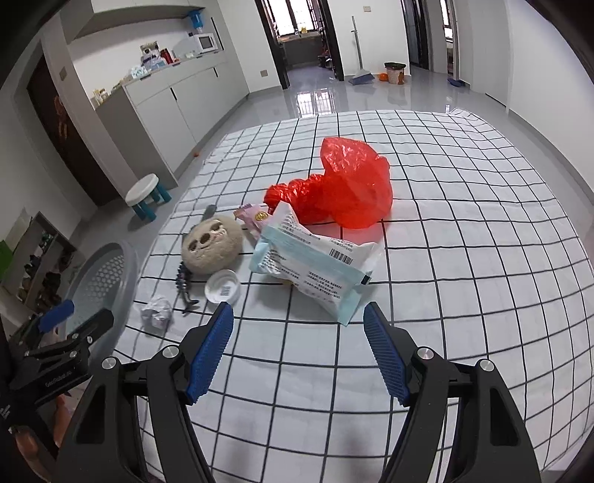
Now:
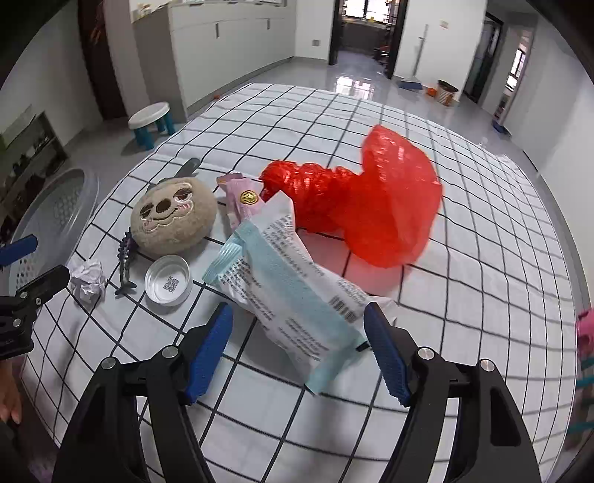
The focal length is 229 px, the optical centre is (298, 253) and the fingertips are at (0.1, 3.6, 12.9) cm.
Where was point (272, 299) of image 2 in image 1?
[294, 263]
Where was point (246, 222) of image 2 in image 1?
[265, 227]
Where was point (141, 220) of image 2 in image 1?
[191, 253]
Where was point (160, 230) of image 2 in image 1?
[208, 254]
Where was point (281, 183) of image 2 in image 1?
[279, 199]
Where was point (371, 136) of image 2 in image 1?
[323, 148]
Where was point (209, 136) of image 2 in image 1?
[213, 187]
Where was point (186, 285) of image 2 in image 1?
[236, 287]
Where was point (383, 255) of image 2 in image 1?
[362, 220]
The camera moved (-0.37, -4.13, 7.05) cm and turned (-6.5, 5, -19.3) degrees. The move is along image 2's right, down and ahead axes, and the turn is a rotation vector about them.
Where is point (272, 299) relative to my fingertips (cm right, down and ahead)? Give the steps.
In image 1: (294, 263)
Lens distortion: small
Without the rotation = (294, 263) rotated by (6.5, -5, 19.3) degrees = (276, 232)
Parallax in y = 232 − 299 = -67 px
Pixels from centre = 232 − 253 = -21 px
Depth = (focal length × move down − pixels from centre × move ahead) ÷ parallax = (229 × (-4.13) − (-21) × 7.05) ÷ (-67) = (-945.77 − (-148.05)) ÷ (-67) = -797.72 ÷ (-67) = 11.9 cm
Right of the camera = (x − centre x) × depth ÷ focal length = (272 − 298) × 11.9 ÷ 229 = -1.4 cm
Down from the camera = (y − centre y) × depth ÷ focal length = (299 − 253) × 11.9 ÷ 229 = 2.4 cm
Offset = (right, down, depth) − fingertips = (-1.4, 2.4, 11.9) − (0.1, 3.6, 12.9) = (-1.5, -1.2, -1.0) cm
Between the fingers? maybe
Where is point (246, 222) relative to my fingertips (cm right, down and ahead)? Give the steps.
In image 1: (265, 227)
Lens distortion: small
Without the rotation = (265, 227) rotated by (6.5, -5, 19.3) degrees = (259, 187)
Parallax in y = 187 − 222 = -35 px
Pixels from centre = 187 − 253 = -66 px
Depth = (focal length × move down − pixels from centre × move ahead) ÷ parallax = (229 × (-4.13) − (-66) × 7.05) ÷ (-35) = (-945.77 − (-465.3)) ÷ (-35) = -480.47 ÷ (-35) = 13.7 cm
Right of the camera = (x − centre x) × depth ÷ focal length = (246 − 298) × 13.7 ÷ 229 = -3.1 cm
Down from the camera = (y − centre y) × depth ÷ focal length = (222 − 253) × 13.7 ÷ 229 = -1.9 cm
Offset = (right, down, depth) − fingertips = (-3.1, -1.9, 13.7) − (0.1, 3.6, 12.9) = (-3.2, -5.5, 0.8) cm
Between the fingers? no
